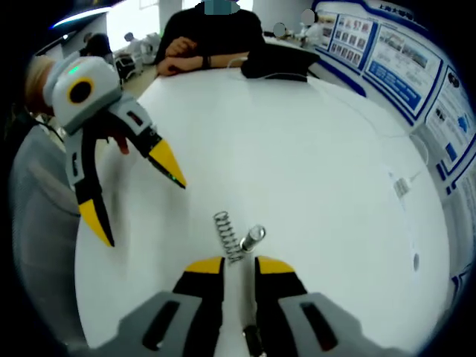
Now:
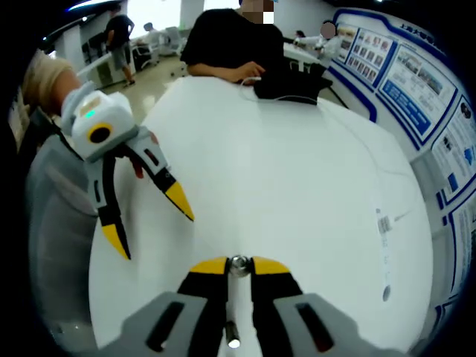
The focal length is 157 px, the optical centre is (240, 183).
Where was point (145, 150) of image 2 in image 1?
[128, 113]
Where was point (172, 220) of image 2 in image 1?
[163, 197]
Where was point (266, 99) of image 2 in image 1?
[255, 78]
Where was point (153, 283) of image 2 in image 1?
[144, 279]
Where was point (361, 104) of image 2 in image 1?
[349, 88]
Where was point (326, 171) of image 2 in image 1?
[330, 135]
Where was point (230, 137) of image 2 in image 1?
[223, 110]
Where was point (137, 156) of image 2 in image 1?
[119, 120]
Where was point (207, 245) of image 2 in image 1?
[207, 221]
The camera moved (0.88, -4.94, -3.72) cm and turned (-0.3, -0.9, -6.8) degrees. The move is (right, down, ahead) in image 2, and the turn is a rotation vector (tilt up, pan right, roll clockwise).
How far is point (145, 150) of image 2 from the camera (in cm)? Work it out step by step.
Match in image 1: (128, 113)
Lens distortion: too large to triangulate
Depth ≈ 15.7 cm
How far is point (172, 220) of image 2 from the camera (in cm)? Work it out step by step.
Match in image 1: (163, 197)
Lens distortion: too large to triangulate
Depth ≈ 21.1 cm
